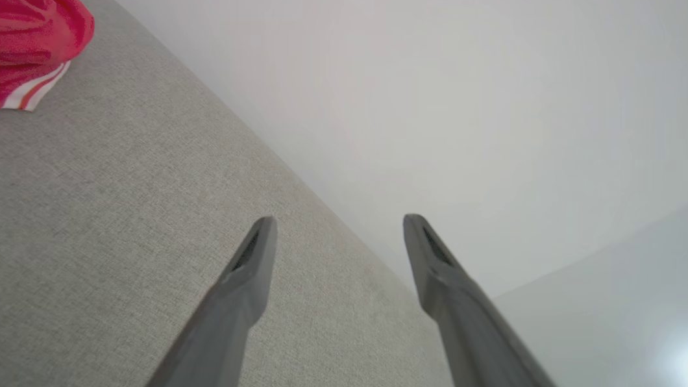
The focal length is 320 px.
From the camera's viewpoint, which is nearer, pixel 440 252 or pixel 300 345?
pixel 440 252

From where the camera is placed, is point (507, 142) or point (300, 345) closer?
point (300, 345)

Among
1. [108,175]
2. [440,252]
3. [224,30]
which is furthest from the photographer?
[224,30]

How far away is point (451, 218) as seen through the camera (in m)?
0.69

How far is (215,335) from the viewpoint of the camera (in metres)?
0.06

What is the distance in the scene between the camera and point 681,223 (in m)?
0.70

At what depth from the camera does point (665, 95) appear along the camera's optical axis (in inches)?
21.29

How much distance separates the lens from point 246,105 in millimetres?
555

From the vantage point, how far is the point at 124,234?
0.20m

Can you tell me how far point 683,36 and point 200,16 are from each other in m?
0.79

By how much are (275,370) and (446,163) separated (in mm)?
494

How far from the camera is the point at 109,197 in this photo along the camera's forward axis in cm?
21.1

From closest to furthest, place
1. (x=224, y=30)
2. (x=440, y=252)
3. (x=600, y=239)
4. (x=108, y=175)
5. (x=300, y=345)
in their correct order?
(x=440, y=252) < (x=108, y=175) < (x=300, y=345) < (x=224, y=30) < (x=600, y=239)

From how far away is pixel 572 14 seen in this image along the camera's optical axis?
47.3 centimetres

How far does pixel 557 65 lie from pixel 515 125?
4.59 inches

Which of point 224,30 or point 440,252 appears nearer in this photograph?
point 440,252

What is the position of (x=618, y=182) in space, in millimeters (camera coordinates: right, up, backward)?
(566, 21, -642)

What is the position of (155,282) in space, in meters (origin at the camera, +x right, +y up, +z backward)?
(-0.121, -0.057, -0.204)

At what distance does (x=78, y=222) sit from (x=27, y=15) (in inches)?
4.74

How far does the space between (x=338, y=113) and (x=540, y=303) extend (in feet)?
2.44

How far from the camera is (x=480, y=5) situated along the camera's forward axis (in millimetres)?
466

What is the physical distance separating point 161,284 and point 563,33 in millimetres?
631

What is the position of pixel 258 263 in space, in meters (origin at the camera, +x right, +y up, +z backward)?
(-0.021, -0.017, -0.080)
